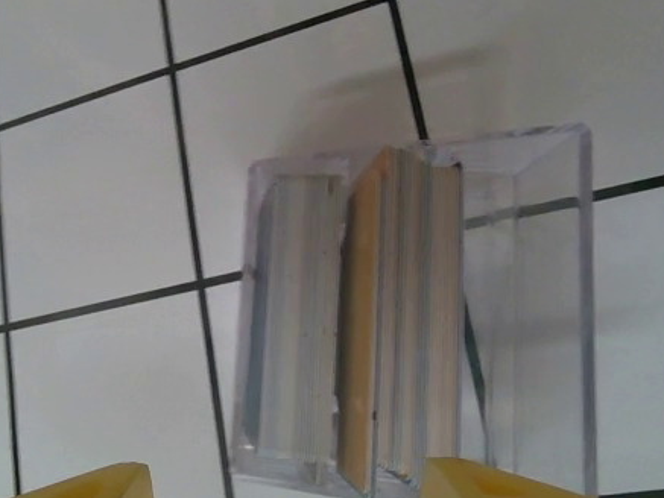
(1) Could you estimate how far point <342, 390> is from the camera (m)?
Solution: 0.166
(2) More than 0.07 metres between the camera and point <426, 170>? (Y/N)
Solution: Y
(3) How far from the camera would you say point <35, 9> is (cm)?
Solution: 29.1
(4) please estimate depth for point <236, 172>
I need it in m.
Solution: 0.251
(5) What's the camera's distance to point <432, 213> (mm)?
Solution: 163
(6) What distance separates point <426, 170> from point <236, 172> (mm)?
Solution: 110
